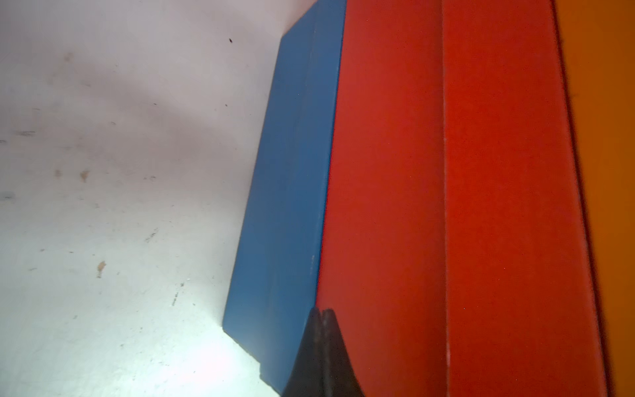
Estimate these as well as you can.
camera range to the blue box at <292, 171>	19.1 centimeters
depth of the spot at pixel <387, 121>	13.1 centimeters
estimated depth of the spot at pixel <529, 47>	9.0 centimeters
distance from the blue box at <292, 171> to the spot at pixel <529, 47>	15.3 centimeters
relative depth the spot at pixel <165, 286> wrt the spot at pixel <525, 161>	10.8 centimeters
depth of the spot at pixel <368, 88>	15.1 centimeters
